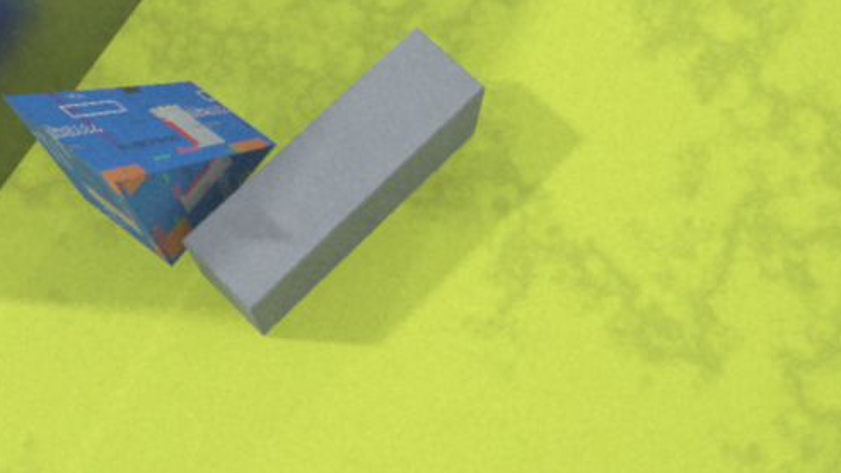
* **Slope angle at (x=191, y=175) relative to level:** 90°
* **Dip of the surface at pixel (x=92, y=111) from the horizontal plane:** 57°
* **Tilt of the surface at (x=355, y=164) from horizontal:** 0°
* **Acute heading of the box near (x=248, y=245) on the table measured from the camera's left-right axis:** 46°
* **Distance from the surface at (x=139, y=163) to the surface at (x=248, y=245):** 4.5cm
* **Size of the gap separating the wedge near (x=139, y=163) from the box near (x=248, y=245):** 1.0cm
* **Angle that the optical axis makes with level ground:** 73°
